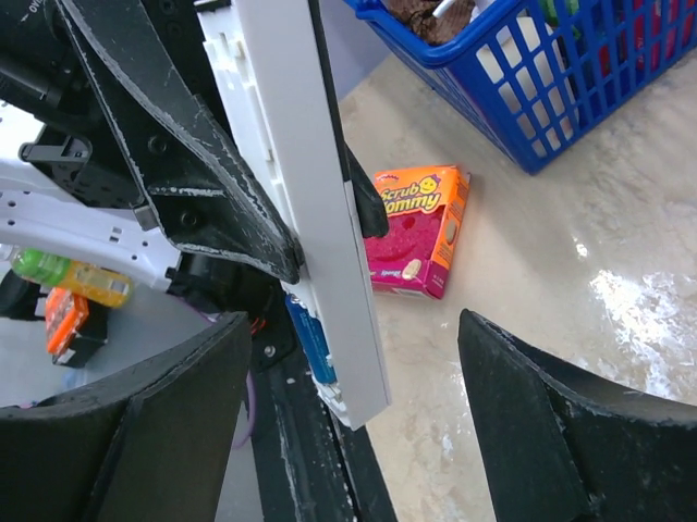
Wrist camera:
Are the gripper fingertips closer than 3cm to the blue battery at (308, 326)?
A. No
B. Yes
B
